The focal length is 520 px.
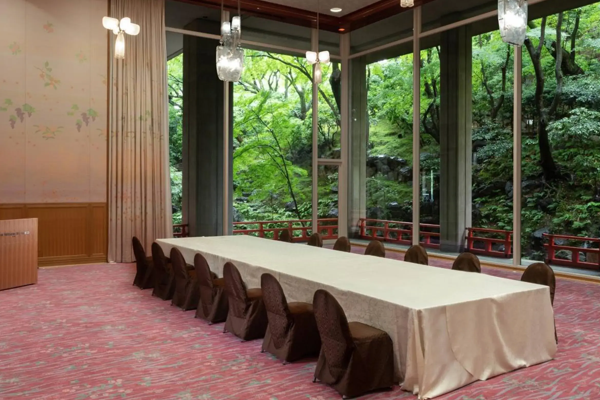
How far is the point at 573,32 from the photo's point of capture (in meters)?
7.96

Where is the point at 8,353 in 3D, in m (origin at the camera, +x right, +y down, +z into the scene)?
(-2.52, 1.33, 4.58)

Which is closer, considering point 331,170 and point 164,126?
point 164,126

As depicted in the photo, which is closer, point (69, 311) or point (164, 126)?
point (69, 311)

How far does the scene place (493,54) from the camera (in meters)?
9.18

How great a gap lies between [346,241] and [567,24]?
16.0 ft

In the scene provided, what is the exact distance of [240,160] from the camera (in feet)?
44.6

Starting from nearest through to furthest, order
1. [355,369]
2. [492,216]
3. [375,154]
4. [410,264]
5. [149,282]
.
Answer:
[355,369] → [410,264] → [149,282] → [492,216] → [375,154]

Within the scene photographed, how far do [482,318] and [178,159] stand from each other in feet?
29.0

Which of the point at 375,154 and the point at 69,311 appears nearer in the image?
the point at 69,311

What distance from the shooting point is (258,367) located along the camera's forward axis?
4.20 meters

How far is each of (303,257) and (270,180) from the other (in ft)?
23.9

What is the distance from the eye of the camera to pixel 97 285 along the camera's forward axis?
7573 millimetres

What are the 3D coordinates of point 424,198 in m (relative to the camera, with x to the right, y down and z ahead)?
(2.53, -0.02, 10.56)

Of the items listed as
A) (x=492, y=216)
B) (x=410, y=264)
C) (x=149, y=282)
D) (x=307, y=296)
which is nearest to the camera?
(x=307, y=296)

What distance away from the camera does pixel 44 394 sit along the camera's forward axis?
3.69m

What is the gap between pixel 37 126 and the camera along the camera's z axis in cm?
898

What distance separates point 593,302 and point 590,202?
6.26 feet

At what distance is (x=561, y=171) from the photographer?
26.9ft

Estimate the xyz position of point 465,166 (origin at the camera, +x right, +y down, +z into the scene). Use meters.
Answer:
(3.10, -0.64, 9.72)

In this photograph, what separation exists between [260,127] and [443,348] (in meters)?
10.4

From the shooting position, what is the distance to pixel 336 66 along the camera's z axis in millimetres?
12404

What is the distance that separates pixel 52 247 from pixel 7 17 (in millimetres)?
3975
